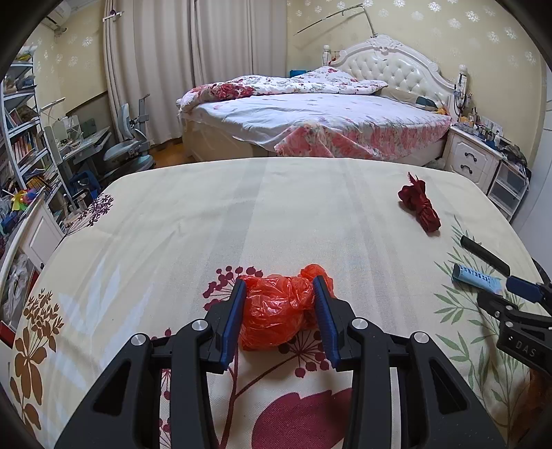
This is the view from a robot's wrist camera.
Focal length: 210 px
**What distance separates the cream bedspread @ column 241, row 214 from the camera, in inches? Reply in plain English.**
In camera coordinates, the cream bedspread @ column 241, row 214 has a depth of 9.1 inches.

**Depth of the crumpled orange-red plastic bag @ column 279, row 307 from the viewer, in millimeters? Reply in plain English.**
From where the picture was taken, the crumpled orange-red plastic bag @ column 279, row 307 is about 111 millimeters away.

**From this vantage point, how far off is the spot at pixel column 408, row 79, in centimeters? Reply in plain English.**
The spot at pixel column 408, row 79 is at a depth of 142.7 centimeters.

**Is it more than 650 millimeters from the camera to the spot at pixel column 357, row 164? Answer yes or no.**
no

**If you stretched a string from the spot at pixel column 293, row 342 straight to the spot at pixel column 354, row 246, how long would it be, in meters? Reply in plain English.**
The spot at pixel column 293, row 342 and the spot at pixel column 354, row 246 sit about 0.106 meters from each other.

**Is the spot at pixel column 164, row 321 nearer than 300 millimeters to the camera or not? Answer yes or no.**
yes

